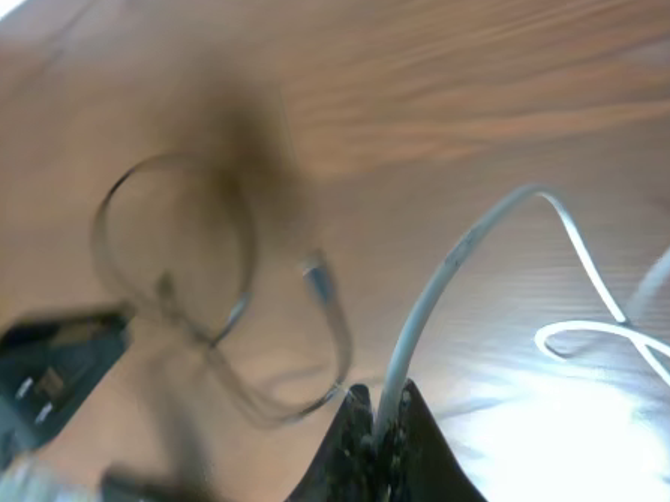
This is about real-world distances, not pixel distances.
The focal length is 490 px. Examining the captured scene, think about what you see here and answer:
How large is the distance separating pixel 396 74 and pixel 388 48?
23 mm

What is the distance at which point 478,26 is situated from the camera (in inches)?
13.87

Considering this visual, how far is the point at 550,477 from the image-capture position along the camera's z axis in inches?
13.64

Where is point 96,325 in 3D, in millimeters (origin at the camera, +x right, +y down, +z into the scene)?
(-187, 59, 397)

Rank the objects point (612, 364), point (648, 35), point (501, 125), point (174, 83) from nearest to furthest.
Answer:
1. point (648, 35)
2. point (612, 364)
3. point (501, 125)
4. point (174, 83)

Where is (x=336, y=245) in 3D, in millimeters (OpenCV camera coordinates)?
(2, -6, 453)

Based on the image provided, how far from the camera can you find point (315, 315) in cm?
47.6

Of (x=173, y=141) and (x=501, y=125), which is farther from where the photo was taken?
(x=173, y=141)

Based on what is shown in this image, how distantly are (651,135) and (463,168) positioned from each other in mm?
127

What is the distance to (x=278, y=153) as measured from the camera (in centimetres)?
49.0

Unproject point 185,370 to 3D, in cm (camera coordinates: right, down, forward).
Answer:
(-18.4, 14.9, 61.7)

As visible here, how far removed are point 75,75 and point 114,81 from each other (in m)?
0.106

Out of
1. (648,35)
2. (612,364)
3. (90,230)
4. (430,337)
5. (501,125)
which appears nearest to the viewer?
(648,35)

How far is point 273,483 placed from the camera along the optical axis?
1.755 ft

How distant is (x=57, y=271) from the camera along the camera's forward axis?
0.813m

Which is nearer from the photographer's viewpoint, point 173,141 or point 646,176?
point 646,176

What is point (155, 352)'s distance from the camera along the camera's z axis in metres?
0.657

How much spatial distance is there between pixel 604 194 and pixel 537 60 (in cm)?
10.4

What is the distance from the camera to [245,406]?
1.818 feet

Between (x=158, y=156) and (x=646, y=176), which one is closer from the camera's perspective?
(x=646, y=176)

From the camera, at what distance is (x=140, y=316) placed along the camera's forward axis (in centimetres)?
67.1

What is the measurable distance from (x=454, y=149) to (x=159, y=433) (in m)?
0.546

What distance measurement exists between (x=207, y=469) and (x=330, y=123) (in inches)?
17.53
